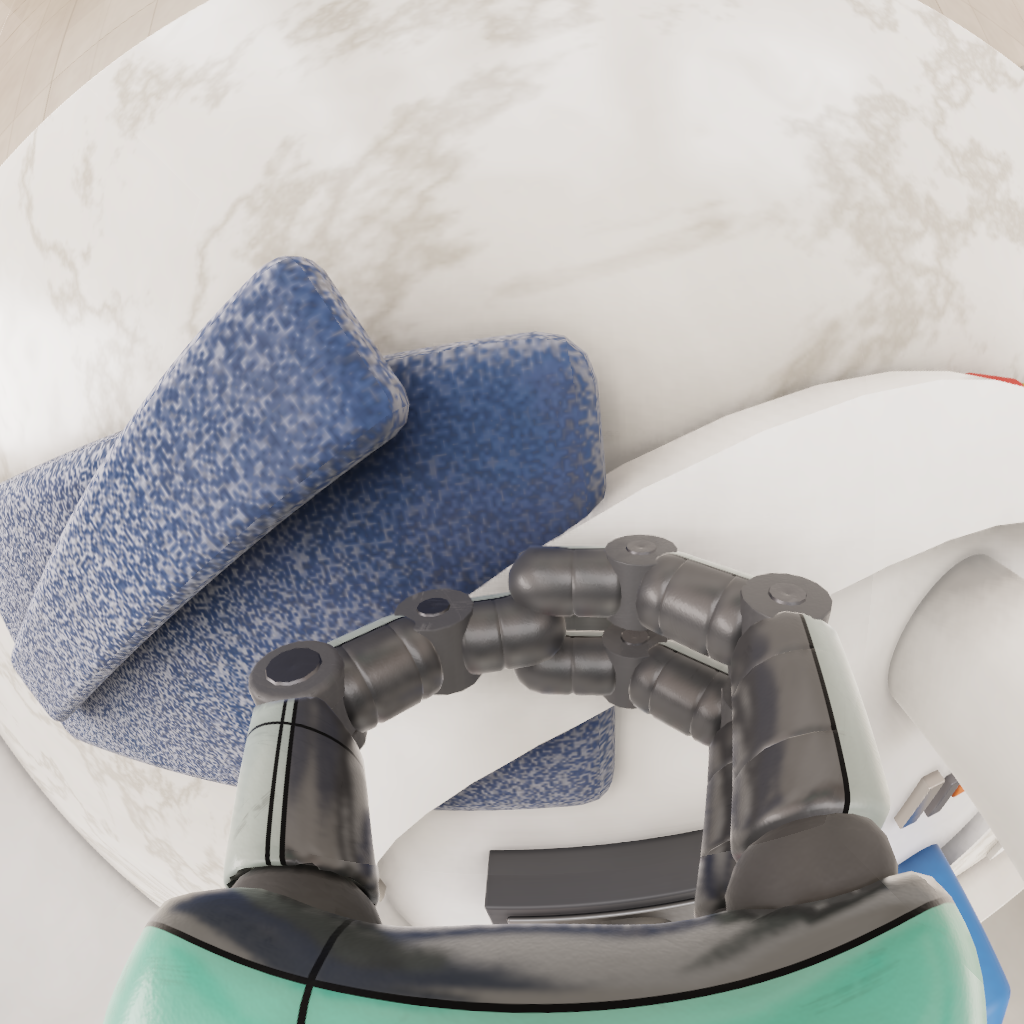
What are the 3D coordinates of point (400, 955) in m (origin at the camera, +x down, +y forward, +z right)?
(0.034, 0.023, -0.009)

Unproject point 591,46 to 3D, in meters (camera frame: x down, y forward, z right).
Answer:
(-0.149, 0.092, 0.025)

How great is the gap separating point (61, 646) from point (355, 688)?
0.163 m

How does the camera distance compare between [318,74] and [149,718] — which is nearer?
[318,74]

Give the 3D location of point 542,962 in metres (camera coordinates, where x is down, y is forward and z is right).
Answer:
(0.033, 0.022, 0.002)

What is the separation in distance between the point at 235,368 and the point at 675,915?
0.941 feet

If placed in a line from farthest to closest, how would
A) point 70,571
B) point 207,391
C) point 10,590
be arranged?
point 10,590 > point 70,571 > point 207,391

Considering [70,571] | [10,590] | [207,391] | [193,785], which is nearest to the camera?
[207,391]

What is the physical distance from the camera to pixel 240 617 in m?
0.132

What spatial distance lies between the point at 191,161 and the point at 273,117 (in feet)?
0.122

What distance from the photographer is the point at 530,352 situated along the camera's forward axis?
4.16 inches

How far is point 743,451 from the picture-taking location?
0.106 m

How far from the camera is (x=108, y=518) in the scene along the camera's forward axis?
0.098 m

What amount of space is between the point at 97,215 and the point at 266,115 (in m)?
0.092

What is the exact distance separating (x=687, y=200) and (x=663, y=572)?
0.366 ft

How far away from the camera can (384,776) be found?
0.141m

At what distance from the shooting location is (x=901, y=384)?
0.327 feet

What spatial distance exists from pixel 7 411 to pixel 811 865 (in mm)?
335

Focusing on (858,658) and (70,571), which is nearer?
(70,571)

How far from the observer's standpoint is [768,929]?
0.071 ft

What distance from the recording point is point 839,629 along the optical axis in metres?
0.144

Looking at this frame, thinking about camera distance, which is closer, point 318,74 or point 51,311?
point 318,74

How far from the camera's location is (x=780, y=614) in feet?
0.212
